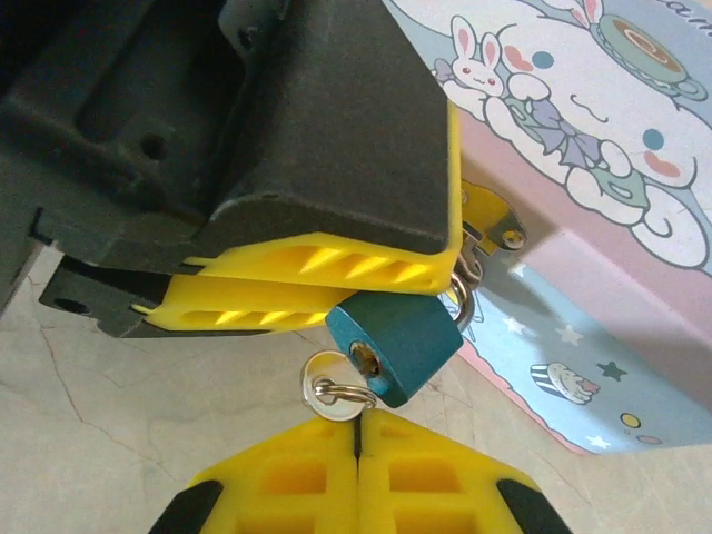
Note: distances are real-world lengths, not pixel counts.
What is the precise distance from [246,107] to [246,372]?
0.09 m

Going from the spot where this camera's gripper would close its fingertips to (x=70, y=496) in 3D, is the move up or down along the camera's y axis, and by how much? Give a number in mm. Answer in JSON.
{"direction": "down", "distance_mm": 23}

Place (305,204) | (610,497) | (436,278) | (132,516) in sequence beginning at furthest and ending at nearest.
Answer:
(610,497)
(132,516)
(436,278)
(305,204)

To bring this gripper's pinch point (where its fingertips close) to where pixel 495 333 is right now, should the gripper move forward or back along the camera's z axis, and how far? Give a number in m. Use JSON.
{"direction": "forward", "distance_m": 0.038}

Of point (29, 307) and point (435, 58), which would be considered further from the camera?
point (29, 307)

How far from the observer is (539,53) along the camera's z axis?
11.6cm

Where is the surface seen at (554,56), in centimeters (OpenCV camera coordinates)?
(5.5, -5.7, 11.7)

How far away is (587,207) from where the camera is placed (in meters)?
0.10

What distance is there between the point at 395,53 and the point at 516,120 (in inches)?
1.41

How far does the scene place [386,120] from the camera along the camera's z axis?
0.252 feet

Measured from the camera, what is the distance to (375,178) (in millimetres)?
70

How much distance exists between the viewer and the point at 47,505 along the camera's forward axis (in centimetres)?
10.8

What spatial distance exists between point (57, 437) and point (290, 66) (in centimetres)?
11.3

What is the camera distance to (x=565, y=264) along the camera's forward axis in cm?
9.6

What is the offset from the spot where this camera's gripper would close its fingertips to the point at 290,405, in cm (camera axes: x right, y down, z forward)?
(-2.0, 0.7, 4.0)

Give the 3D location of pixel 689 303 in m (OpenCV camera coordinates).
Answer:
(0.070, 0.007, 0.090)

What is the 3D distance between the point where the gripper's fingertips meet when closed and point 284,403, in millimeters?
46

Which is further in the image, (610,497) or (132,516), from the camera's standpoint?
(610,497)

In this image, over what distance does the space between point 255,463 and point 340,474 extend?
14mm

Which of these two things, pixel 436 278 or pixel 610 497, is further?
pixel 610 497

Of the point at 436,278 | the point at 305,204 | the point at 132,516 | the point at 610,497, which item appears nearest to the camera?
the point at 305,204

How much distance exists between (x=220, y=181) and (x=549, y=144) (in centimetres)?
7.8

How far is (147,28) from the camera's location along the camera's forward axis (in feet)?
0.19

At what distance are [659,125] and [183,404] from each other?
5.97 inches

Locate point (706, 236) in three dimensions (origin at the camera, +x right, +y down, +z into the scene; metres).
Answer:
(0.082, -0.007, 0.100)

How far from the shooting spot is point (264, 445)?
0.07 metres

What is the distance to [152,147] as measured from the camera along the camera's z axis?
0.180 ft
